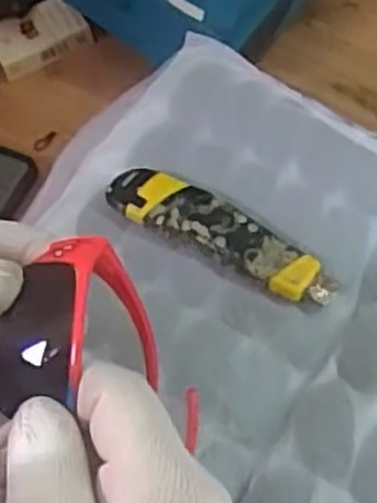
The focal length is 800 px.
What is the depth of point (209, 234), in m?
0.488
